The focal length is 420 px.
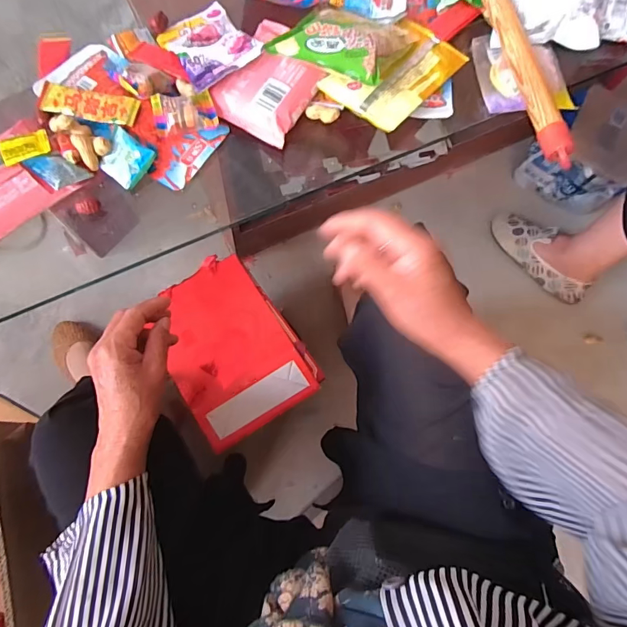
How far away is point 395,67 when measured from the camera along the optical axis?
0.49 meters

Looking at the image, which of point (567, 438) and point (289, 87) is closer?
point (567, 438)

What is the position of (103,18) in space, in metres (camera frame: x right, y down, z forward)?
(-0.461, -0.648, 0.902)

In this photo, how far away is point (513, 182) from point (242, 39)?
31.69 inches

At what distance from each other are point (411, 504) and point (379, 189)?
0.65 meters

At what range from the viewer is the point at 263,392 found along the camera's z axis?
2.145 feet

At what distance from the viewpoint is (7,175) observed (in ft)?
1.31

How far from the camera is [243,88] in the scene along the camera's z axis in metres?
0.46

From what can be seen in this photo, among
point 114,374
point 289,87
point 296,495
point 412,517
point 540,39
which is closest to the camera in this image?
point 114,374

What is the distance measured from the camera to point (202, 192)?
94.8cm

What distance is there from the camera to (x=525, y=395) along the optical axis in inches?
12.57

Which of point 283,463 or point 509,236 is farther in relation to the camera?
point 509,236

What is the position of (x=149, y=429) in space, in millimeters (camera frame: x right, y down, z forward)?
(-147, 103, 367)

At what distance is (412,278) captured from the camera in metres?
0.33

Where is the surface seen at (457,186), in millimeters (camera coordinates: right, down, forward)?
(337, -300, 1027)

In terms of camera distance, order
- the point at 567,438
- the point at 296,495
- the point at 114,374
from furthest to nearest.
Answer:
1. the point at 296,495
2. the point at 114,374
3. the point at 567,438

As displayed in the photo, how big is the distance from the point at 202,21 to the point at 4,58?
63.7 centimetres

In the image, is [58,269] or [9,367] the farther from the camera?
[58,269]

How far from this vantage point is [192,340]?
0.65m

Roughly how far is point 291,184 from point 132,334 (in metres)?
0.55

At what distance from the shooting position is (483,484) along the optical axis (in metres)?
0.40

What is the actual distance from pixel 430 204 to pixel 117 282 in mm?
732

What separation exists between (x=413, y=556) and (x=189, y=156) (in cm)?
44.2
